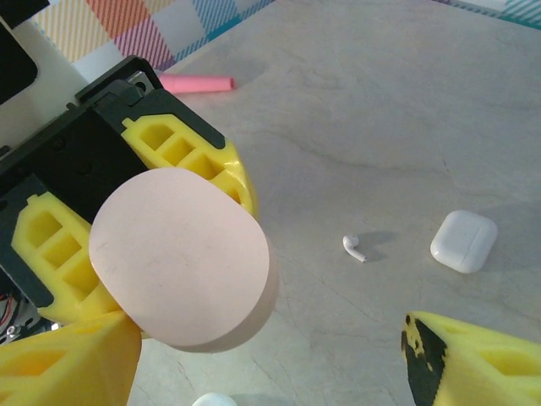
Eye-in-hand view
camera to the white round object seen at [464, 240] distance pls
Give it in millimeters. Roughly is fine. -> Approx. 298 mm.
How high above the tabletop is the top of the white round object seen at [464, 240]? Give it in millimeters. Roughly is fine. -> Approx. 22 mm.
